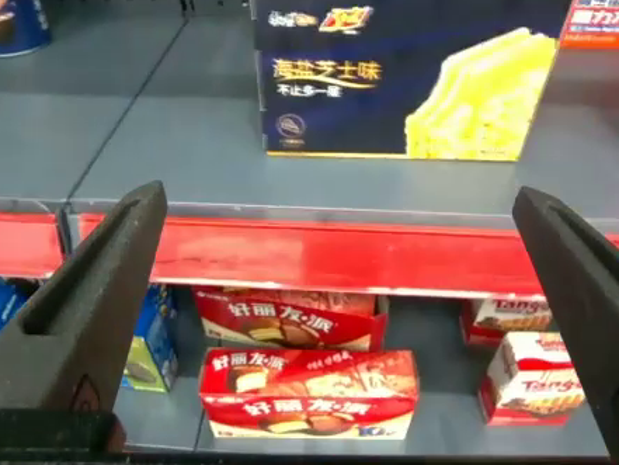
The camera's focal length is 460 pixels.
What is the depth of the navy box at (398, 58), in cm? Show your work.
Real size ≈ 17.6 cm
Endpoints: (255, 55), (554, 62)
Size in the image = √((554 - 255)² + (62 - 55)²) = 299 px
Depth = focal length · real size / size in the image = 460 · 17.6 / 299 = 27.1 cm
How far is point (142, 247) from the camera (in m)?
0.105
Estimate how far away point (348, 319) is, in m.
0.574
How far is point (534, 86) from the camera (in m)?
0.283
